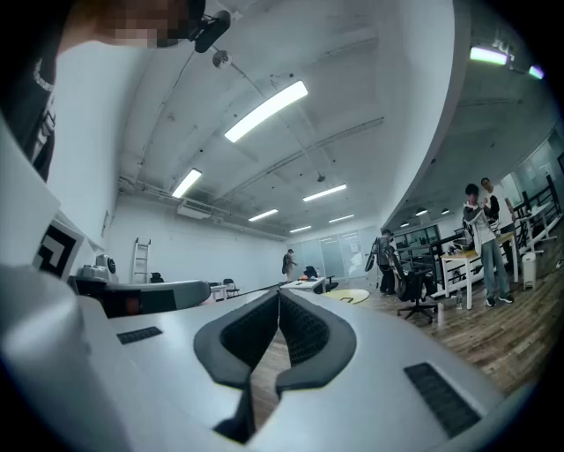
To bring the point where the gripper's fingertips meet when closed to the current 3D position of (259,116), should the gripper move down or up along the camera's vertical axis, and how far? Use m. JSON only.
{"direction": "up", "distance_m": 1.406}

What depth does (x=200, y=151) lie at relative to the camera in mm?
2372

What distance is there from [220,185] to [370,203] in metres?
6.70

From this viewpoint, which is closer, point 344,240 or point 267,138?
point 267,138

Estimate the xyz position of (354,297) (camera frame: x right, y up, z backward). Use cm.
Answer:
(76.6, -75.1, -116.0)

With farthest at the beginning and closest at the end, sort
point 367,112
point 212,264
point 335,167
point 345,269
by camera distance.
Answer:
point 345,269 > point 212,264 > point 335,167 > point 367,112

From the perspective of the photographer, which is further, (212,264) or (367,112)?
(212,264)

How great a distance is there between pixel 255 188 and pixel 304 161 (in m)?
1.82

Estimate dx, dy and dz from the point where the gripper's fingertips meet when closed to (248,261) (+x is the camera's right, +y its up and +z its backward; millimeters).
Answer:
(-1354, -1608, -5628)

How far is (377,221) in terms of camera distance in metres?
5.67

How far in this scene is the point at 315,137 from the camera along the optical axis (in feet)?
7.93

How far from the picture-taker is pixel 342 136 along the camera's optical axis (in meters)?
2.30

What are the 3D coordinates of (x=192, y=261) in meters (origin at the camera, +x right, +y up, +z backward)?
(-2.864, -1.233, -3.871)

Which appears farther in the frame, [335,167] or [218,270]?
[218,270]

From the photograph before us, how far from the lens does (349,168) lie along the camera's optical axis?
3.69 meters

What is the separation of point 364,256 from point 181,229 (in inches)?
301.66

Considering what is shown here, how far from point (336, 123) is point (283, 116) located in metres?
1.03

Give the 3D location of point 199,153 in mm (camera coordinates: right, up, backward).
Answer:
(-1703, 1514, -2406)

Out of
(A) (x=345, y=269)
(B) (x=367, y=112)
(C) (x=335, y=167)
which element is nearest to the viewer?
(B) (x=367, y=112)

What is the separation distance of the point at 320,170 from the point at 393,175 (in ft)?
6.54

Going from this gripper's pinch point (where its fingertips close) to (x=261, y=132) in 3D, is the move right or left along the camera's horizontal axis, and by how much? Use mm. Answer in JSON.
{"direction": "left", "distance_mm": 340}

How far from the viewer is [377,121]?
6.077 feet

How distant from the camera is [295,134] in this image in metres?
2.34

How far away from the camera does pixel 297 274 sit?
7.04 meters

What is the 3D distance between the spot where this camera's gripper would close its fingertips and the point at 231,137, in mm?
2093

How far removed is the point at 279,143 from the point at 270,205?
10.814ft

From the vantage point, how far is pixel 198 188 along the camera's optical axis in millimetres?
3511
